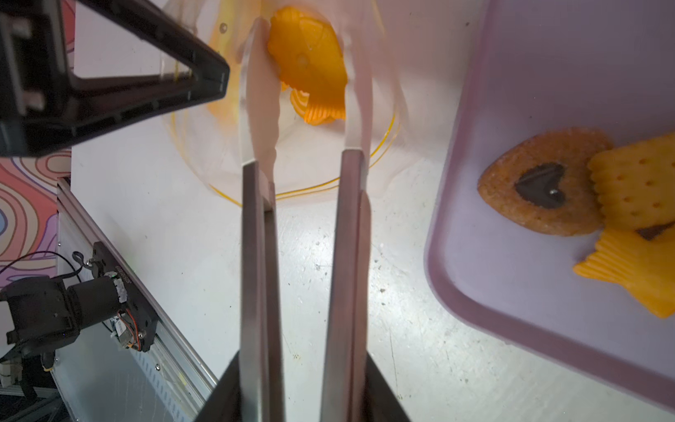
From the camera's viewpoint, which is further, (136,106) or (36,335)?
(36,335)

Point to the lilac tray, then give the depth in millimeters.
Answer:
(563, 45), 155 millimeters

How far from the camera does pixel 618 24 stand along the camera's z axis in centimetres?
14.6

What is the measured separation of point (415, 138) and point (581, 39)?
8.8 centimetres

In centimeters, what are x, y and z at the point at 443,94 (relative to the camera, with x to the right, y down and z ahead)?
(6.5, -6.8, 18.2)

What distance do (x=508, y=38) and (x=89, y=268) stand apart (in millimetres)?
615

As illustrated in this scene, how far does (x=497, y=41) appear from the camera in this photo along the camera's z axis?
0.548 ft

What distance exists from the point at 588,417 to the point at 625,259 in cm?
8.6

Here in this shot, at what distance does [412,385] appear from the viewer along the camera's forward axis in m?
0.212

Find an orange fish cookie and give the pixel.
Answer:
(306, 61)

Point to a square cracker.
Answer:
(658, 177)

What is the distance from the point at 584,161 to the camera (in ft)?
0.505

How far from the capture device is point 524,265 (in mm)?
173

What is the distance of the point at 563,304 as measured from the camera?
16.7cm

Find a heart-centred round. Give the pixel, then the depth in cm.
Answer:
(542, 186), 15.9 cm

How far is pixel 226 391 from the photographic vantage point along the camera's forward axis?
74 mm

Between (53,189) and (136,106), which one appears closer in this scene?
(136,106)

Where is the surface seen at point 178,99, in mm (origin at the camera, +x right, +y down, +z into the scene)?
(-78, -51, 126)

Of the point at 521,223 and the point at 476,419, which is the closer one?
the point at 521,223

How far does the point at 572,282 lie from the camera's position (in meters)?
0.164
